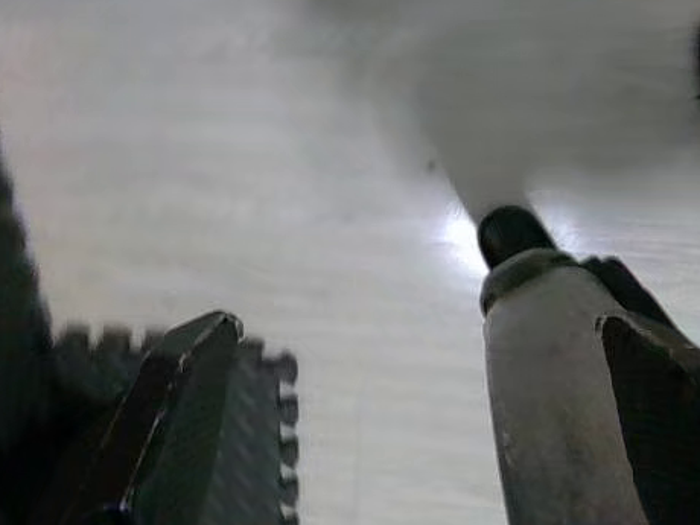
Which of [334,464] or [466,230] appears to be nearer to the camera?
[466,230]

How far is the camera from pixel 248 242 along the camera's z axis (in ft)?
2.31

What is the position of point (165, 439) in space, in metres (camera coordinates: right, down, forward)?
(-0.022, 0.021, 0.077)

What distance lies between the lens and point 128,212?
72.3 centimetres

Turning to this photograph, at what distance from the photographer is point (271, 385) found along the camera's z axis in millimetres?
755

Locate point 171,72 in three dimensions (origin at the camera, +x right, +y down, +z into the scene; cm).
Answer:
(-19.2, -20.5, 66.7)

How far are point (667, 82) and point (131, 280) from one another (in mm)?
614

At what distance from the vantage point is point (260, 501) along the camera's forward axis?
0.78 m

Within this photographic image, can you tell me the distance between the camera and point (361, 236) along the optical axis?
68.0cm

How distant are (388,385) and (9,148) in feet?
1.70

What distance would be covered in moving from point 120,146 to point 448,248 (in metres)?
0.38

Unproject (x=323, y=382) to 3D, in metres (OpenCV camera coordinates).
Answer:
(-0.031, 0.142, 0.743)

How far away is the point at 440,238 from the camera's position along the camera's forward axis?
26.06 inches

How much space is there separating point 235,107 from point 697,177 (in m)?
0.47

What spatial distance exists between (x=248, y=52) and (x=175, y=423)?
617 millimetres

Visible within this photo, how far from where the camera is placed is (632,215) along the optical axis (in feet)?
1.99

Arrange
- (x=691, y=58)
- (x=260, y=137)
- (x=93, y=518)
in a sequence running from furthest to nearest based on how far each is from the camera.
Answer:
(x=260, y=137) > (x=691, y=58) > (x=93, y=518)

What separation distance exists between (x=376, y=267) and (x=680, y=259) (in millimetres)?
313

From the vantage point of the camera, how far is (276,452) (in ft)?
2.56

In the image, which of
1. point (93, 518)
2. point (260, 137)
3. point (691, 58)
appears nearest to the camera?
point (93, 518)

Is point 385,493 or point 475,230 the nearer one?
point 475,230

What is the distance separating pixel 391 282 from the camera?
0.69 meters
